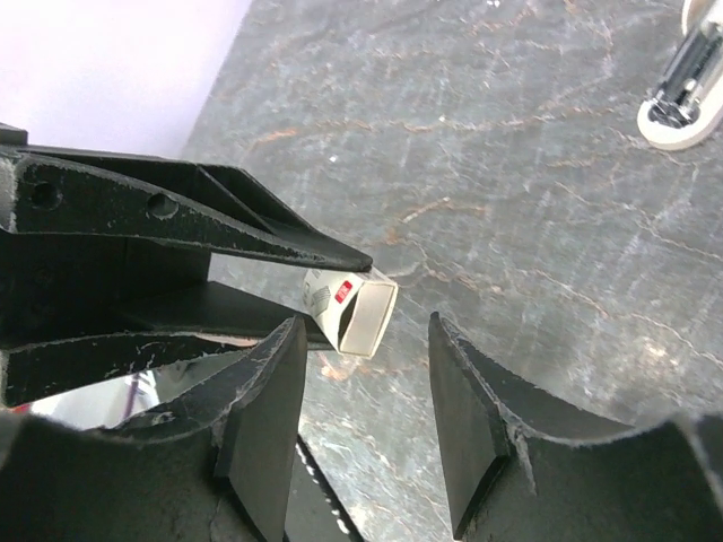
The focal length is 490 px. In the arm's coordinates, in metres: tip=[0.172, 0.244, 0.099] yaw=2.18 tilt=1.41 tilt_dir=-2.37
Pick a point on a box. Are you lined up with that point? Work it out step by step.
Box: pixel (348, 298)
Where the gripper would land, going straight down: (520, 378)
Offset right in the picture ≈ -0.021 m
Offset up in the picture ≈ 0.020 m
Picture right, in the arm's axes = (cos(yaw), sin(yaw)) = (cos(2.18), sin(2.18)) = (-0.572, 0.820)
Picture up, in the arm's axes = (-sin(yaw), cos(yaw)) = (-0.820, -0.572)
Move = offset right × picture right + offset up × picture up = -0.021 × (-0.572, 0.820) + 0.020 × (-0.820, -0.572) = (-0.004, -0.029) m
Goal = tip + move = (0.172, 0.244) + (-0.004, -0.029) = (0.168, 0.215) m
Length of the move = √((-0.004)² + (-0.029)²) = 0.029 m
Lined up (within 0.02 m)? 0.029 ≥ 0.02, so no
